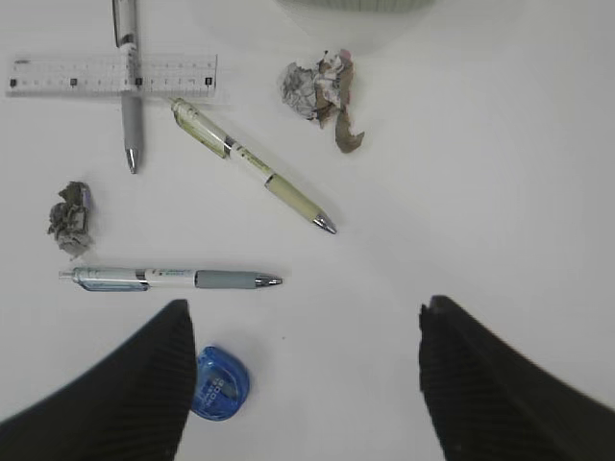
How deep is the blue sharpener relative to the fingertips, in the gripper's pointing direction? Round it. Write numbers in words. Twelve centimetres
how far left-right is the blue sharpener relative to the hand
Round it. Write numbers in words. Left five centimetres
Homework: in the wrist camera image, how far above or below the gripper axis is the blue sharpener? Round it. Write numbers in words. Down fourteen centimetres
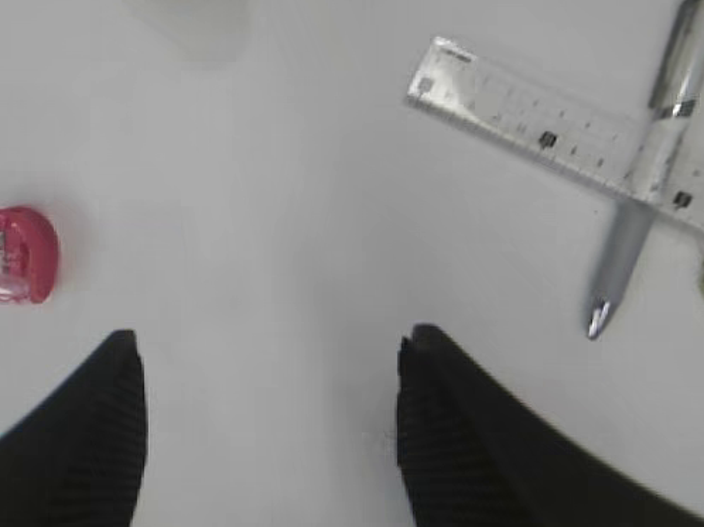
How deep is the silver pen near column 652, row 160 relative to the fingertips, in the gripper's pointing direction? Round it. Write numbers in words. Thirteen centimetres
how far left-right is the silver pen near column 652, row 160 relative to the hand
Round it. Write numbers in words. Right fourteen centimetres
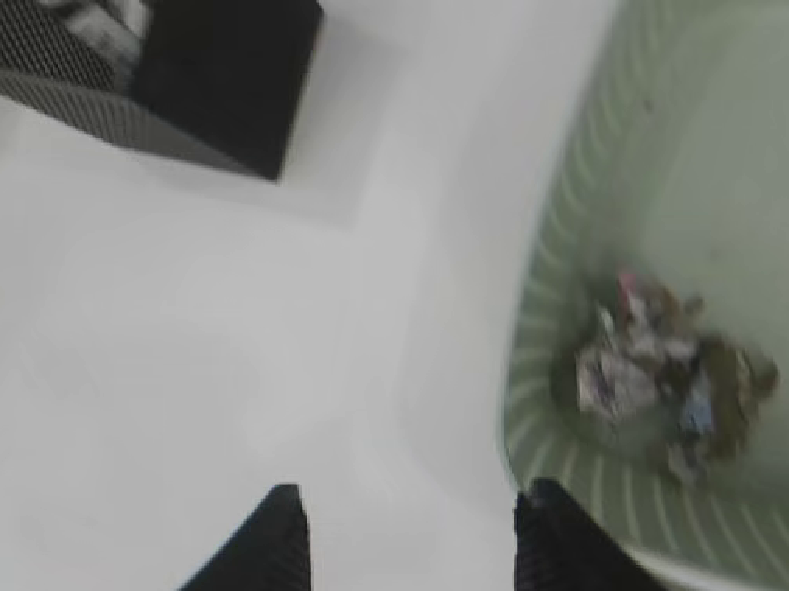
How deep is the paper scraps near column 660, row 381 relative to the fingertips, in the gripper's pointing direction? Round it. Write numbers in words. Thirteen centimetres
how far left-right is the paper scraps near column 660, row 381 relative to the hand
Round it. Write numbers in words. Right nine centimetres
